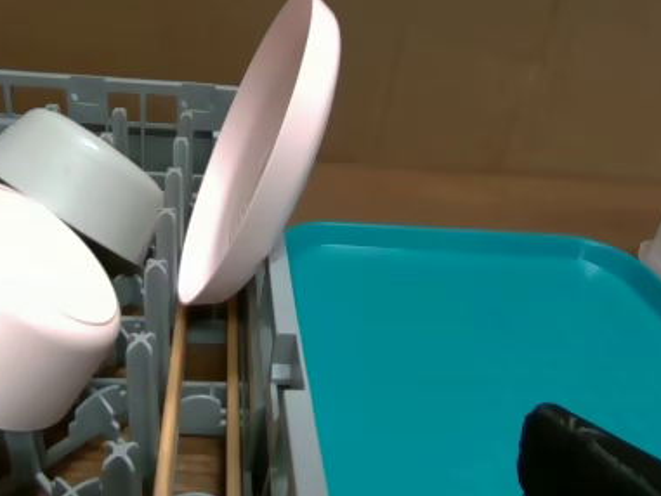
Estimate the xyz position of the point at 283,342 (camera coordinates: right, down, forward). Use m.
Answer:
(-0.019, 0.036, 0.220)

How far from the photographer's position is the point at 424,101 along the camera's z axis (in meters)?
0.604

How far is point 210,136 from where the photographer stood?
48.7 cm

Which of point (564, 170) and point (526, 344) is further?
point (564, 170)

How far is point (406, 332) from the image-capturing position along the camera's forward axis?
39.0 centimetres

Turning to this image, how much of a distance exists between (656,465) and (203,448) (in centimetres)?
24.0

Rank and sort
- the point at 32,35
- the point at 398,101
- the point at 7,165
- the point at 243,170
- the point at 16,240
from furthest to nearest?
the point at 398,101, the point at 32,35, the point at 243,170, the point at 7,165, the point at 16,240

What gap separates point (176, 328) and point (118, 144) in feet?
0.734

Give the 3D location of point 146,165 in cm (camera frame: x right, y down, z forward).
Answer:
(-16.7, -7.5, 49.2)

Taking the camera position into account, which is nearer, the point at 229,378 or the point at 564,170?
the point at 229,378

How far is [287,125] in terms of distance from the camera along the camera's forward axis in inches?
9.04

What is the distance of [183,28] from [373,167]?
24.8 centimetres

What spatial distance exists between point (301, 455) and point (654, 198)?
62.5cm

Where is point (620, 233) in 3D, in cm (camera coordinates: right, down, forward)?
(27.4, -1.5, 57.9)

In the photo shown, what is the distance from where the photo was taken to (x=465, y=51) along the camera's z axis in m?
0.582

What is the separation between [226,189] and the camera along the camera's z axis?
1.219 feet

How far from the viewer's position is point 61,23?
0.502m

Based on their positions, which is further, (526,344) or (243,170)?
(526,344)

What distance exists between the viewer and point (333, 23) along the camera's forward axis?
259 mm

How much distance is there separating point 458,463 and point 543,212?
0.356 m

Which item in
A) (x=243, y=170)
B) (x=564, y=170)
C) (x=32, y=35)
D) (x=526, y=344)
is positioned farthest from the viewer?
(x=564, y=170)

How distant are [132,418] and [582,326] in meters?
0.331

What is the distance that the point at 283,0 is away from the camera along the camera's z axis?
525 mm
